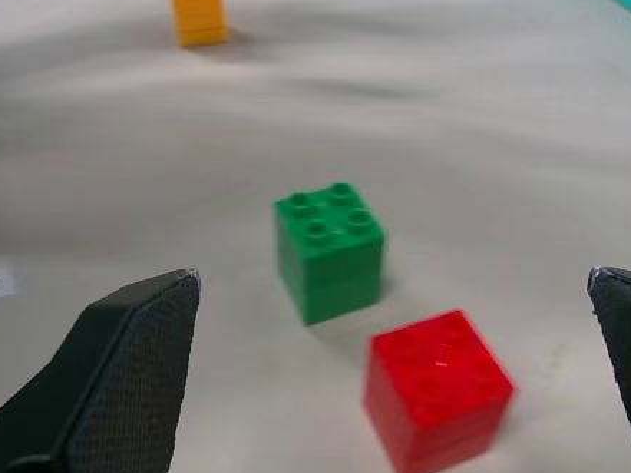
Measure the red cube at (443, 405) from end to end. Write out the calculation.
Physical span: about 4.1 cm
Opposite edges: (407, 325), (467, 457)
Apparent span = sqrt((467 - 407)^2 + (457 - 325)^2) = 145 px
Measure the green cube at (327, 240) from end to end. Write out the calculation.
Physical span: about 4.5 cm
Opposite edges: (312, 192), (351, 310)
Apparent span = sqrt((351 - 312)^2 + (310 - 192)^2) = 124 px
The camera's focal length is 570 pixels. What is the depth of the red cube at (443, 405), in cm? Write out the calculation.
Depth = focal length * physical span / apparent span = 570 * 4.1 / 145 = 16.1 cm
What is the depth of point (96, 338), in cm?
6.9
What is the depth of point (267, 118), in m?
0.289
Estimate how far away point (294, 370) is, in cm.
18.8
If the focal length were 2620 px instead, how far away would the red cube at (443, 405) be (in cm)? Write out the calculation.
Depth = focal length * physical span / apparent span = 2620 * 4.1 / 145 = 74.1 cm
